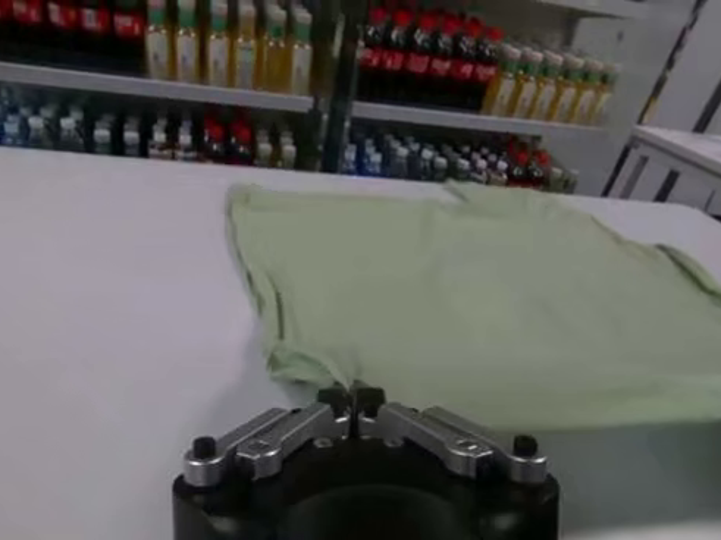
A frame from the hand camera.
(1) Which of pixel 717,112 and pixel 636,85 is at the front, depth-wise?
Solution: pixel 636,85
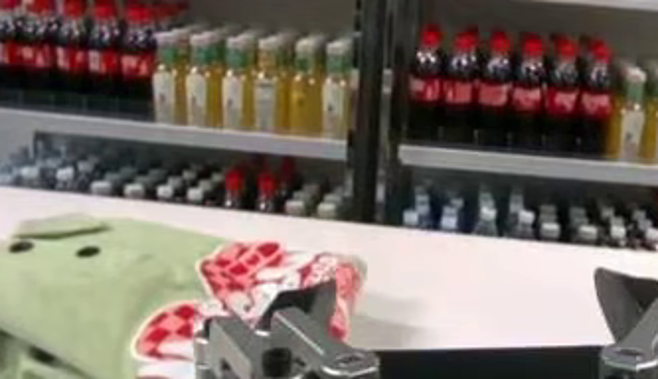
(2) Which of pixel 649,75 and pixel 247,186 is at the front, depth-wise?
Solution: pixel 649,75
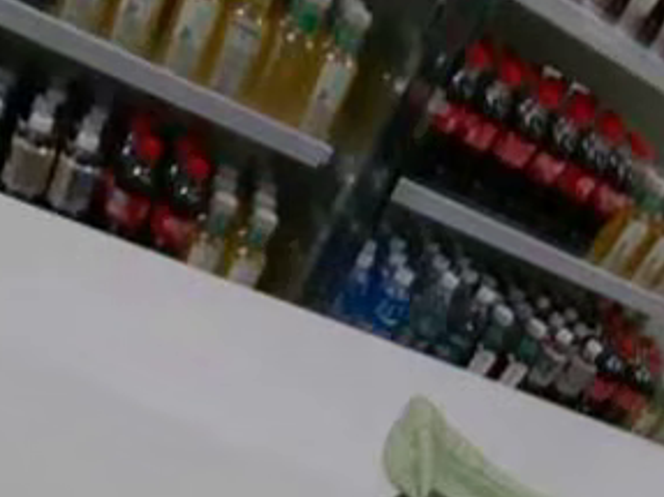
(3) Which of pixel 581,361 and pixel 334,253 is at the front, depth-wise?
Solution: pixel 334,253
